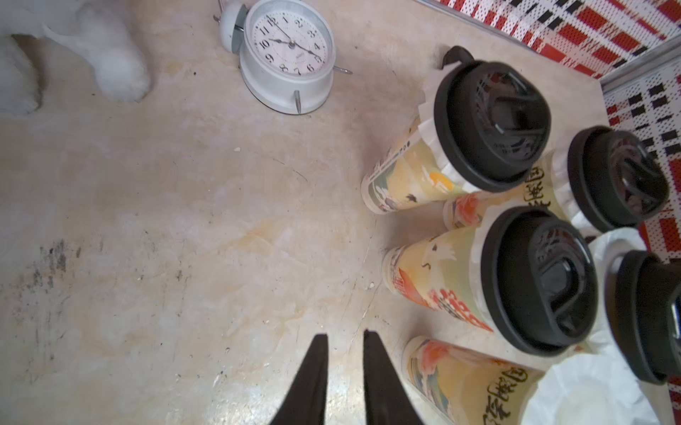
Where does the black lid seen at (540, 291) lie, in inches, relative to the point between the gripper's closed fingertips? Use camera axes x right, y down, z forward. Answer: (4.1, -0.4, 1.3)
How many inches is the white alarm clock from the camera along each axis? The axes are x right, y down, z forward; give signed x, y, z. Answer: (-2.9, -7.4, 10.9)
